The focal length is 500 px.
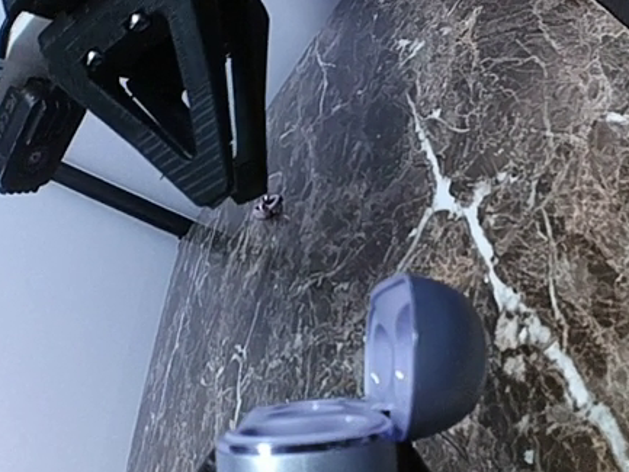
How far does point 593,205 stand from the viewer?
14.6 cm

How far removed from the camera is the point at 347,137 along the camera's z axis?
362mm

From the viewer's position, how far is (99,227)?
0.843 meters

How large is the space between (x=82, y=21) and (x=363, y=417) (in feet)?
0.480

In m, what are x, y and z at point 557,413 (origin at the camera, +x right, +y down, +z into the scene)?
(0.071, 0.053, 0.129)

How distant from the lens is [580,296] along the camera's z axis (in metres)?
0.138

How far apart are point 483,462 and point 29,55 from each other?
0.751 ft

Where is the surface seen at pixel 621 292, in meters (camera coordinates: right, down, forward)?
(0.089, 0.018, 0.126)

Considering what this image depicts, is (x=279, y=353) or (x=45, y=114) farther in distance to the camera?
(x=279, y=353)

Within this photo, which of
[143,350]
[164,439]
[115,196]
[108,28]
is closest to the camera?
[108,28]

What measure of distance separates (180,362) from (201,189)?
440 mm

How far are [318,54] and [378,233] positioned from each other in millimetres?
334

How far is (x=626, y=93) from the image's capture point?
14.4cm

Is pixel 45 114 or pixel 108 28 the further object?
pixel 45 114

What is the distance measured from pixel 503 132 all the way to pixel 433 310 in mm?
160

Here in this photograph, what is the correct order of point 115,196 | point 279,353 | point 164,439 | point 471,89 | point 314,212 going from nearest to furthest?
point 471,89 < point 279,353 < point 314,212 < point 164,439 < point 115,196

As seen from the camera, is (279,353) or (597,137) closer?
(597,137)

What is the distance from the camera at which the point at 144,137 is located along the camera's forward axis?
149mm

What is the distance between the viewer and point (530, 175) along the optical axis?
0.178m

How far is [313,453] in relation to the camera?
5.9 cm

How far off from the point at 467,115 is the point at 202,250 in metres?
0.501

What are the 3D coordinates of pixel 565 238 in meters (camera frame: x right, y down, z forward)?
(0.084, 0.002, 0.152)

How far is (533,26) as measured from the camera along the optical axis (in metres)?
0.204
